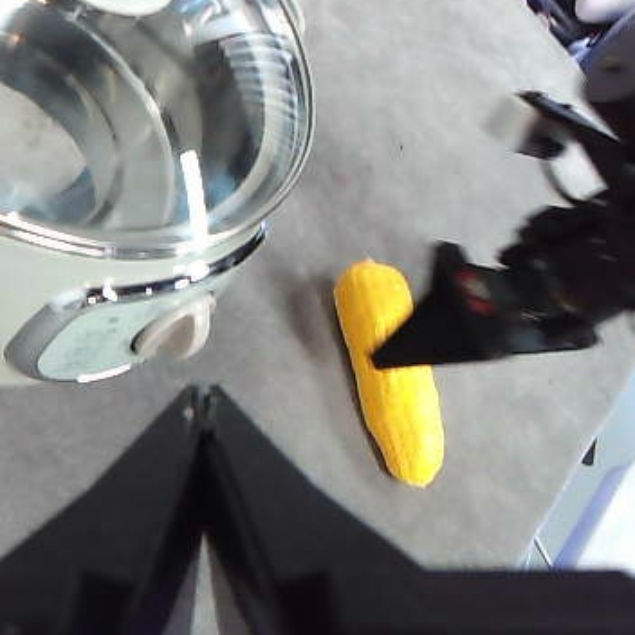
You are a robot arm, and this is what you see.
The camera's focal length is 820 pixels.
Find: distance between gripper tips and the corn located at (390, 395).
Approximately 353 millimeters

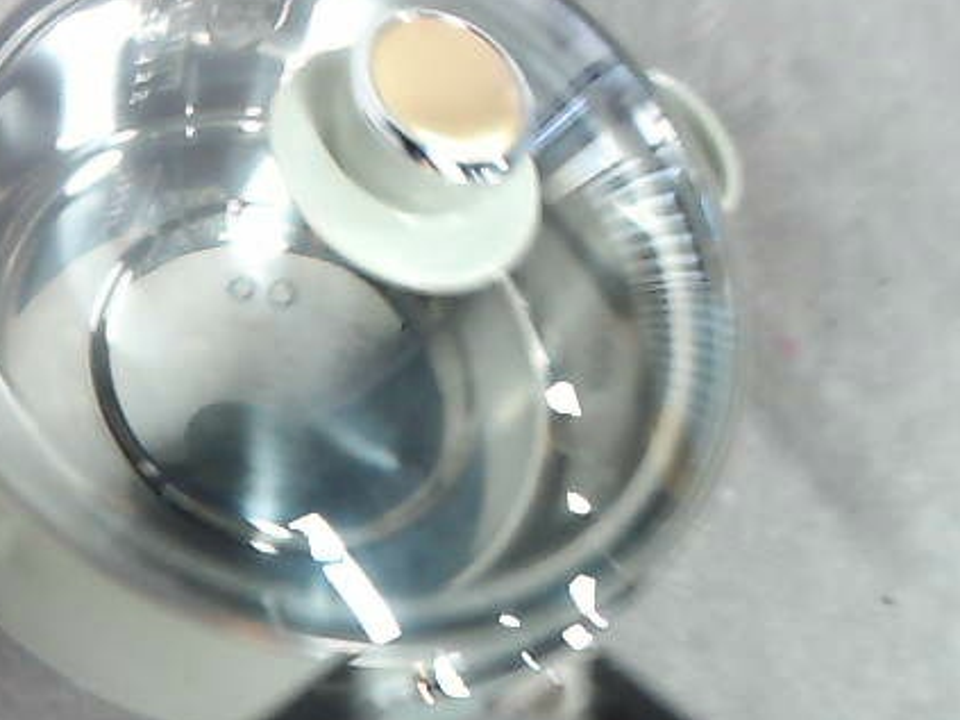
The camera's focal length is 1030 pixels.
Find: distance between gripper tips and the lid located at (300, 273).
Approximately 294 millimeters

